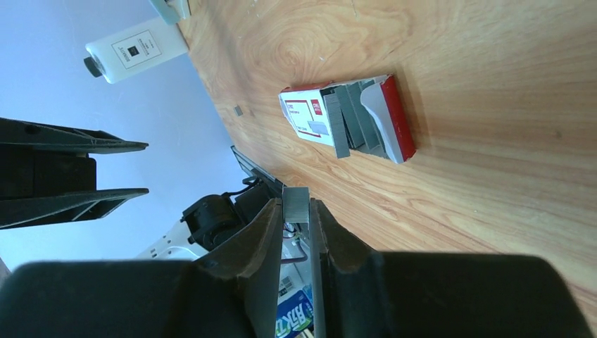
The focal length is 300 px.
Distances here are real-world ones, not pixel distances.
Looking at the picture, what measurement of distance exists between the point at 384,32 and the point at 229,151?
720mm

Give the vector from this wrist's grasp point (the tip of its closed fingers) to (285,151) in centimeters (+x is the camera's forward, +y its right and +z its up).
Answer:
(19.9, -0.6, 3.7)

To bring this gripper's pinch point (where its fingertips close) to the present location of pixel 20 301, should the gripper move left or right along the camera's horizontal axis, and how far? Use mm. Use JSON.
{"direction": "left", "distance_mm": 23}

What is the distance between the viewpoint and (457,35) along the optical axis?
9.3cm

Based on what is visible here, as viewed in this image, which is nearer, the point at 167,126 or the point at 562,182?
the point at 562,182

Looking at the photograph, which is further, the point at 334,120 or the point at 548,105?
the point at 334,120

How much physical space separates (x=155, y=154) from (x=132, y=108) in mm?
117

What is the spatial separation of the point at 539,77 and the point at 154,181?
0.791 meters

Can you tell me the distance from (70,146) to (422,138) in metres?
0.266

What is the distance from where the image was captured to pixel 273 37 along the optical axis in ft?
0.715

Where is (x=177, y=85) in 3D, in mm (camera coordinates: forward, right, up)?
(722, -282, 196)

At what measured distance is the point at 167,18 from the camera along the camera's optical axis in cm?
40.1

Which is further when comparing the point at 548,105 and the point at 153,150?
the point at 153,150

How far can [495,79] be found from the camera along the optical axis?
90 mm

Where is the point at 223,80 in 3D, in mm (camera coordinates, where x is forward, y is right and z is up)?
(459, -109, 132)

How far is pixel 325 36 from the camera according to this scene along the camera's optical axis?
6.22 inches

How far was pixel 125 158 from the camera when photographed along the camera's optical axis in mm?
713

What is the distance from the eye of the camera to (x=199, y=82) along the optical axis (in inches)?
29.05

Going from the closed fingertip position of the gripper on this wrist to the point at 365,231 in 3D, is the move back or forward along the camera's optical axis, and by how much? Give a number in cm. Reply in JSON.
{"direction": "forward", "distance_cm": 10.1}

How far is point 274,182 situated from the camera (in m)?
0.500

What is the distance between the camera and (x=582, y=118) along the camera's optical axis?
75mm

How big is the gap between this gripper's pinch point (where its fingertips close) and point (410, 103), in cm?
7.4

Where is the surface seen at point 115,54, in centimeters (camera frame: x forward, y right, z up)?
(54.2, -32.7, 20.4)

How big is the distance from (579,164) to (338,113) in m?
0.104

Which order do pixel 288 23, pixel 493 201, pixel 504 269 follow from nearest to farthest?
pixel 504 269 → pixel 493 201 → pixel 288 23

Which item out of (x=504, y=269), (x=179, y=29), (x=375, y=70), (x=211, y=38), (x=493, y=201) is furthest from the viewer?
(x=179, y=29)
